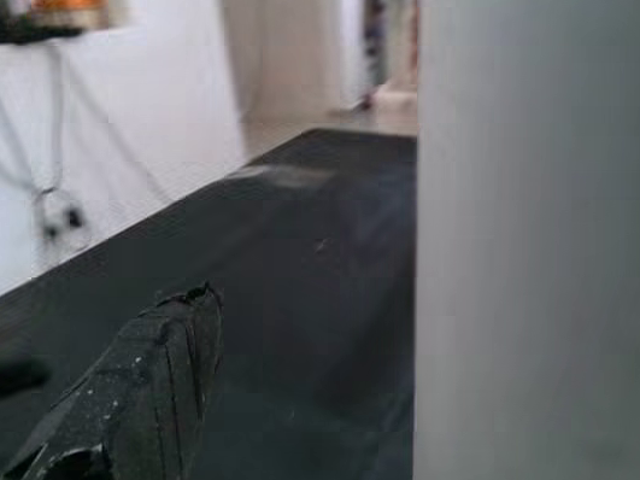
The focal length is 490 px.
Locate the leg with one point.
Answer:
(569, 259)

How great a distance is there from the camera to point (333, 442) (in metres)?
0.288

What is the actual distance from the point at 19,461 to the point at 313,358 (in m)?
0.299

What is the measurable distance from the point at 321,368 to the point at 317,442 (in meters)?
0.063

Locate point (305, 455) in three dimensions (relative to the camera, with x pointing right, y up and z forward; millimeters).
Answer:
(-8, -124, 281)

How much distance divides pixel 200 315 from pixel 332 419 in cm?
23.6

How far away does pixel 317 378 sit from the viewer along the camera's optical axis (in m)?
0.337

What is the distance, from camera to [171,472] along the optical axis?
0.073m

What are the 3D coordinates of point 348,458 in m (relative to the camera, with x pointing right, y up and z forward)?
(0.017, -0.125, 0.277)

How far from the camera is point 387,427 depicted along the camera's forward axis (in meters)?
0.296

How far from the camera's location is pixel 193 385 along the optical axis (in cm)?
8.4

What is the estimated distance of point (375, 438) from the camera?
28.9 cm

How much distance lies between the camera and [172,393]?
0.251 ft

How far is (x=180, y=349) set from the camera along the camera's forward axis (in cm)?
8.1

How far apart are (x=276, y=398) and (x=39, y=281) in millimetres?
301
